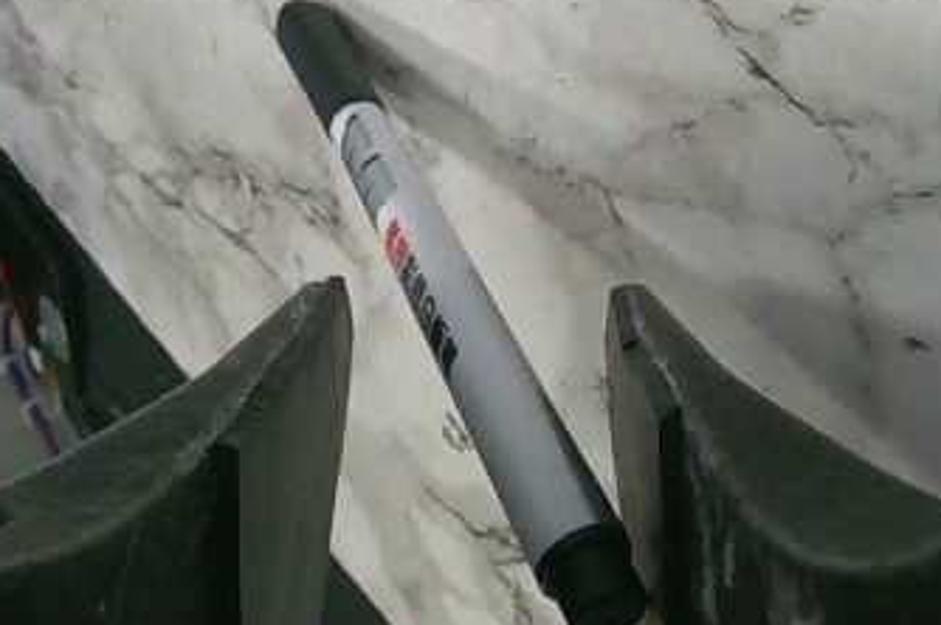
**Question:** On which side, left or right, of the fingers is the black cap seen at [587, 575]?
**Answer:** Right.

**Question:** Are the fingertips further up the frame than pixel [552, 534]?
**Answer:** Yes.

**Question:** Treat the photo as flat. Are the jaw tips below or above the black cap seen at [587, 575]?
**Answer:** Above.

